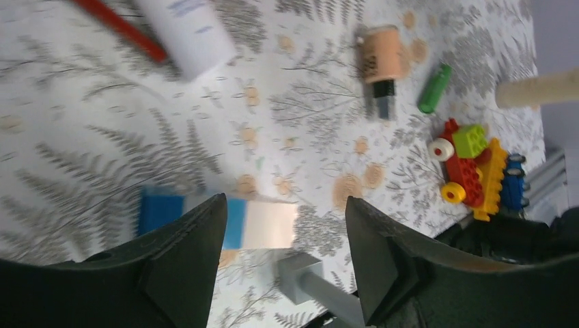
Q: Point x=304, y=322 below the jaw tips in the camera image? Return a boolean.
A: True
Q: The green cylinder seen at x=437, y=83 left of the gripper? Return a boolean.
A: False
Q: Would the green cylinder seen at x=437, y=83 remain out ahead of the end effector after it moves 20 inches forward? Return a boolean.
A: False
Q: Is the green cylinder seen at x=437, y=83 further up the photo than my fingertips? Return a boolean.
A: True
